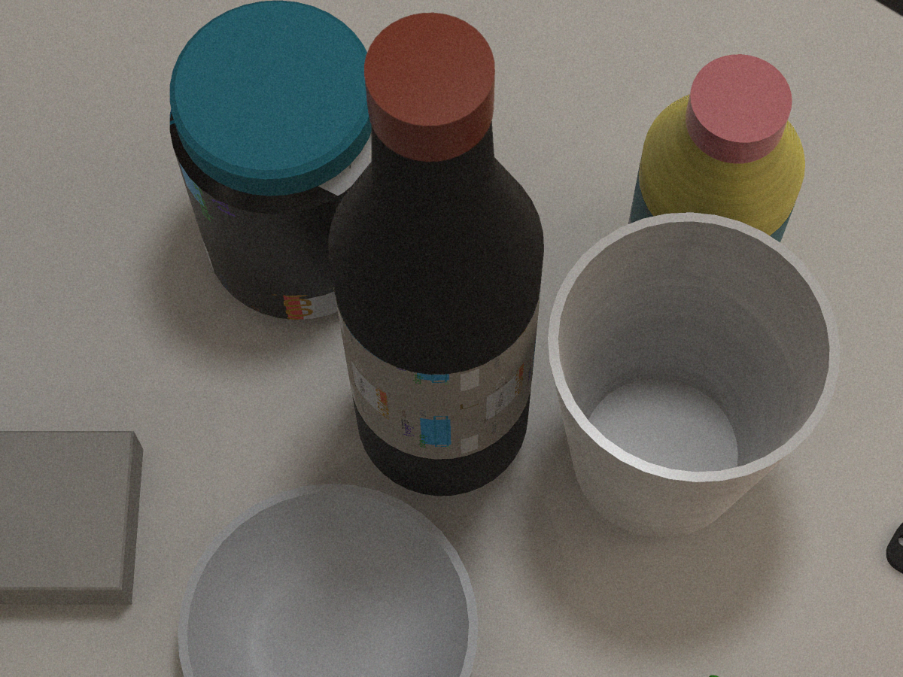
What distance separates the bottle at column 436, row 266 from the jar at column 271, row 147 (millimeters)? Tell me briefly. roughly 101 mm
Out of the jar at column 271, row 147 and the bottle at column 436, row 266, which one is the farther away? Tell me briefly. Looks like the jar.
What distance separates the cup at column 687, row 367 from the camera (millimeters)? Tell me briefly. 606 mm from the camera.
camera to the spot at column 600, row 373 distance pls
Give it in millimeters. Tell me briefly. 595 mm from the camera.
